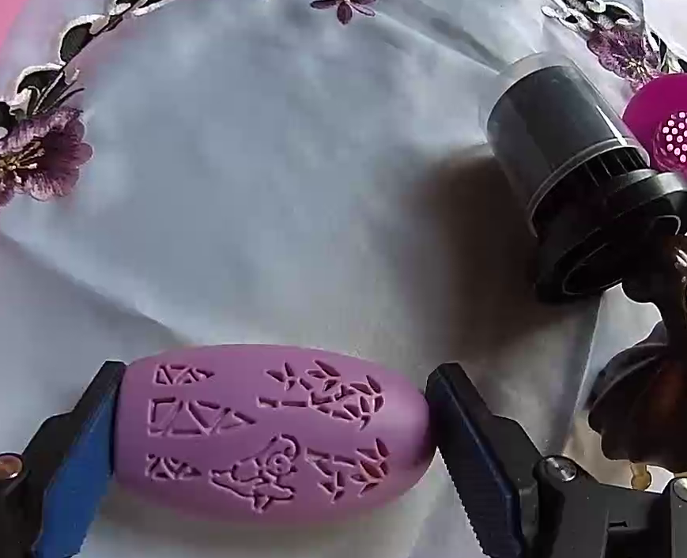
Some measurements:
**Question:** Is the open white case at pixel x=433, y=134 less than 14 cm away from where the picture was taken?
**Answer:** not found

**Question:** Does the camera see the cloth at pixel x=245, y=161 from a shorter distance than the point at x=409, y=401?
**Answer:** no

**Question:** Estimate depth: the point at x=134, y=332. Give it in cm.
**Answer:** ~12.1 cm

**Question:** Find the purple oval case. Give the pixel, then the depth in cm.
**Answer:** x=277, y=438, 9.5 cm

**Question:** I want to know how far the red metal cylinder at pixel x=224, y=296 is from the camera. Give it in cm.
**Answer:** no red metal cylinder visible

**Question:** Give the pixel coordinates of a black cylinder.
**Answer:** x=569, y=161

